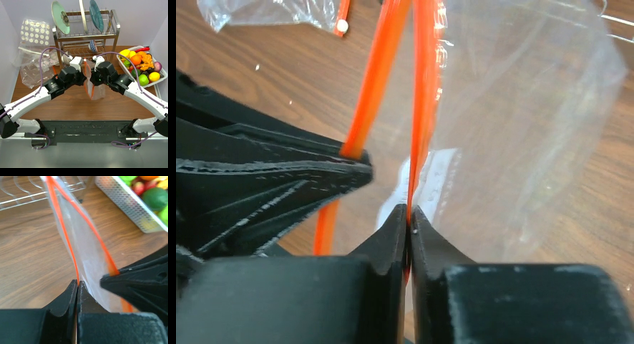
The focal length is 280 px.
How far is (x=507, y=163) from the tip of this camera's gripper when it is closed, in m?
0.244

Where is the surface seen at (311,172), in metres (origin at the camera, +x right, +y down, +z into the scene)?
(-0.042, -0.002, 0.118)

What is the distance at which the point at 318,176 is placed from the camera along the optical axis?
0.403ft

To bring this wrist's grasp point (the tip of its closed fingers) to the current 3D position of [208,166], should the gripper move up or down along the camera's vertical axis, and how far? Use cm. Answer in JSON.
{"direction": "up", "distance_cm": 2.1}

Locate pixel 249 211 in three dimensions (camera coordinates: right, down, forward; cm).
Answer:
(-6.6, 1.4, 11.3)

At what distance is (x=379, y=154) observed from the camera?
0.394 m

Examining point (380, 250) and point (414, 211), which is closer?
point (380, 250)

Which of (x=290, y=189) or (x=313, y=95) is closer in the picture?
(x=290, y=189)

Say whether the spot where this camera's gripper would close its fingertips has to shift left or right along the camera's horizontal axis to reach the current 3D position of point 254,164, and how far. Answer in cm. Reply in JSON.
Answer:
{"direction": "left", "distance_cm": 5.3}

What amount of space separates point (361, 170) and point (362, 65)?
316 millimetres

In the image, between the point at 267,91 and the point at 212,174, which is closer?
the point at 212,174

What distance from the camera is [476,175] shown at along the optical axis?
0.364 m

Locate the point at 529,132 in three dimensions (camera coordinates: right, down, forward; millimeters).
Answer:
(149, -56, 353)

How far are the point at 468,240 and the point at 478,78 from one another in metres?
0.213

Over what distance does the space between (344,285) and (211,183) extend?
0.091 meters

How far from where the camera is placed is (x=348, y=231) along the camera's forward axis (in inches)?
15.70

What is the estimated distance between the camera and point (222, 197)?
0.347 ft

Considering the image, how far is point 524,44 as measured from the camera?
0.359m

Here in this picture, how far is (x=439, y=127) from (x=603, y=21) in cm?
23.5

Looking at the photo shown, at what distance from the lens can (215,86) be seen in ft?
1.512

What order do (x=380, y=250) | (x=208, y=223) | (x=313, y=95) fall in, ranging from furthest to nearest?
1. (x=313, y=95)
2. (x=208, y=223)
3. (x=380, y=250)

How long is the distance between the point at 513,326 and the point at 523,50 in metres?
0.398

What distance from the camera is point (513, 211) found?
0.352 meters

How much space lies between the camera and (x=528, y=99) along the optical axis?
35.5 cm

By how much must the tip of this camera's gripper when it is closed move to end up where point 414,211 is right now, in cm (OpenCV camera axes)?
(0.3, -0.2, -1.8)

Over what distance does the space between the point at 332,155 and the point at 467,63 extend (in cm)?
30.5

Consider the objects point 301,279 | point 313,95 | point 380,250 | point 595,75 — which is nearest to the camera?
point 301,279
